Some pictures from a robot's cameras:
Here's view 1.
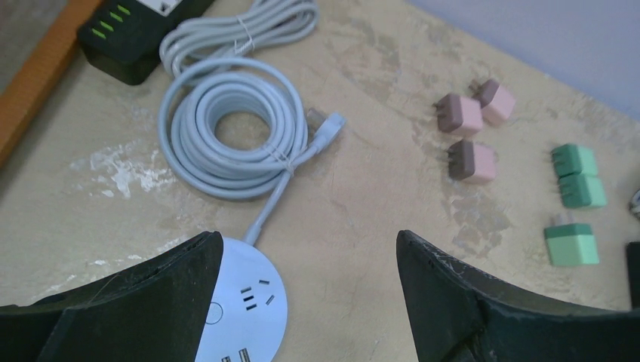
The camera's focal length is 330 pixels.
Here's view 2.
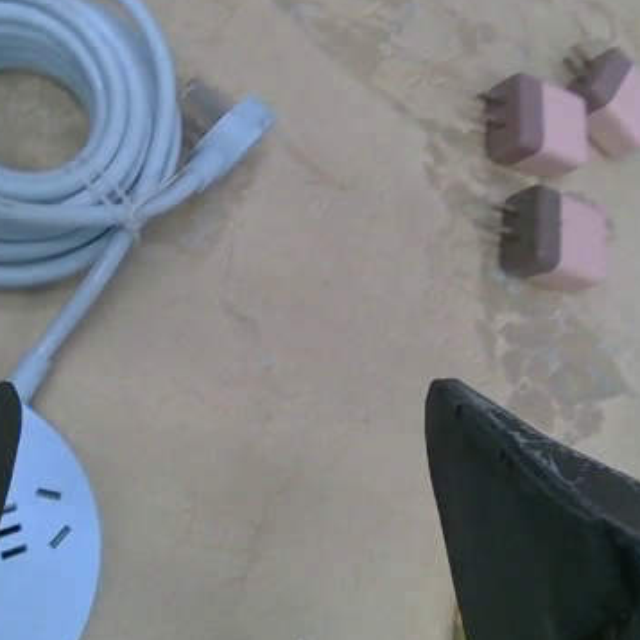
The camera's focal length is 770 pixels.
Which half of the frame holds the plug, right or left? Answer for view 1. left
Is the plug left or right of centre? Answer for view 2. right
